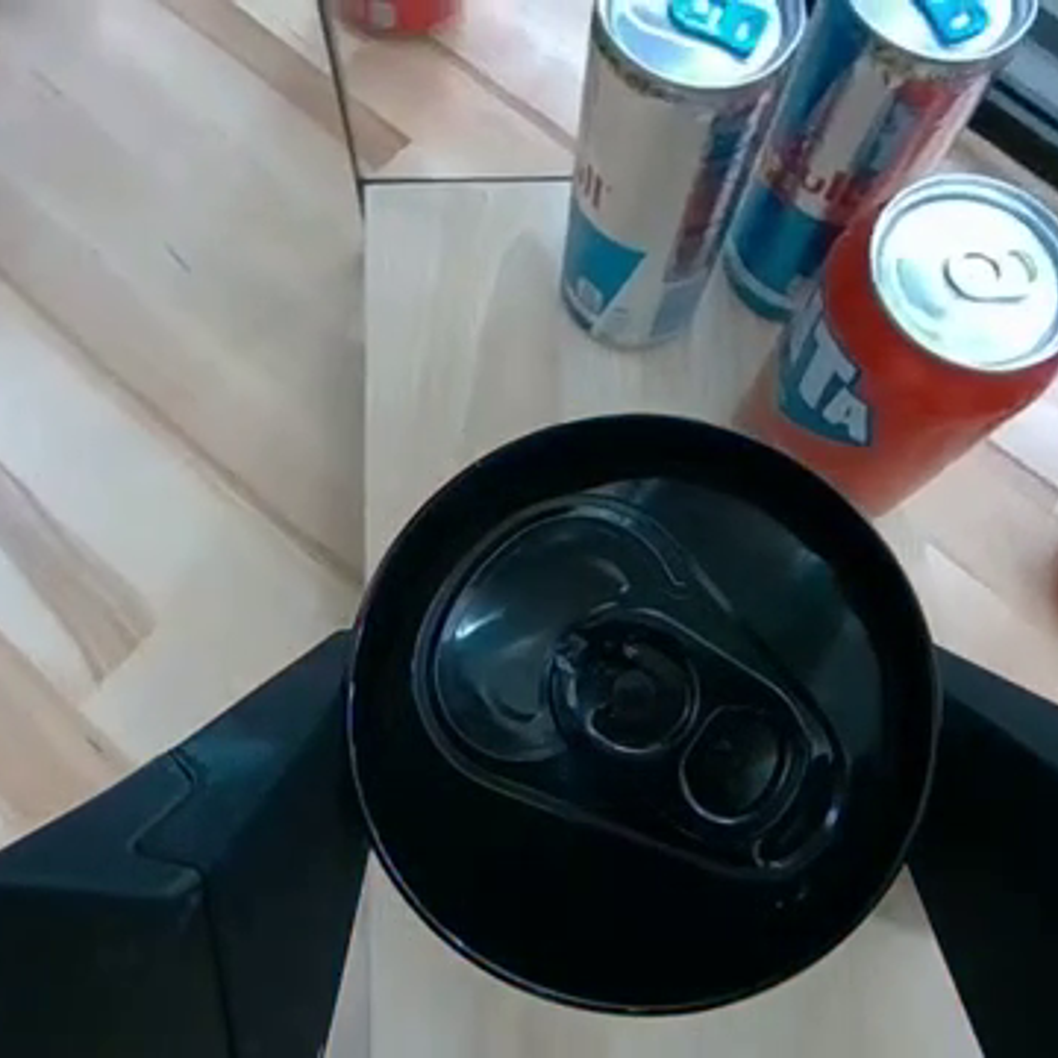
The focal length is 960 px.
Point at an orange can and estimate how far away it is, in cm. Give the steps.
Position in the image: (930, 327)
Edge pixels: (823, 269), (1025, 406)
Size in pixels = √((1025 - 823)² + (406 - 269)²) = 244 px
Actual size ≈ 6.0 cm
Depth = focal length · actual size / size in pixels = 960 · 6.0 / 244 = 23.6 cm
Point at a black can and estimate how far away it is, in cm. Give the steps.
Position in the image: (648, 695)
Edge pixels: (354, 673), (930, 756)
Size in pixels = √((930 - 354)² + (756 - 673)²) = 582 px
Actual size ≈ 5.5 cm
Depth = focal length · actual size / size in pixels = 960 · 5.5 / 582 = 9.1 cm
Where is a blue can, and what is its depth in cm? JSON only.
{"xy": [897, 57], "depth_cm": 23.9}
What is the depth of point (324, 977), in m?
0.083
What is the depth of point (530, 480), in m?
0.095
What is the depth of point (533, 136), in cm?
43.3
